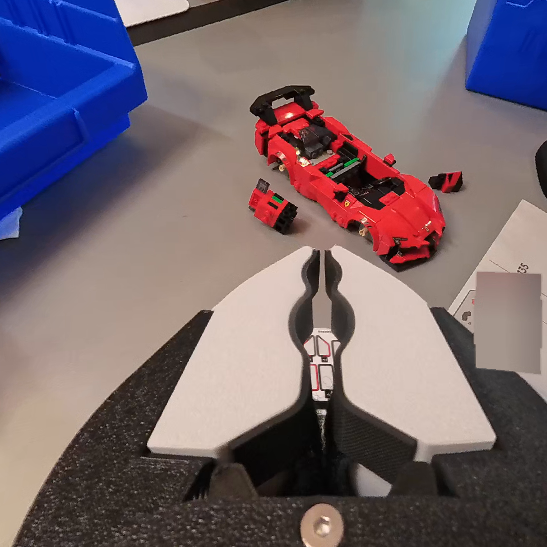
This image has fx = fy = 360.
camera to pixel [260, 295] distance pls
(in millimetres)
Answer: 103 mm
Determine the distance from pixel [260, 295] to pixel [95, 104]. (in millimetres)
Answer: 226 mm
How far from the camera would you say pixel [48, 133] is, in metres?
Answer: 0.240 m
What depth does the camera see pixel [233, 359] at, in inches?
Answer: 3.3 in
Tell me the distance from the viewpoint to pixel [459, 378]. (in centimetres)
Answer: 7.1 cm
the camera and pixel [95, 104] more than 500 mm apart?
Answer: nope
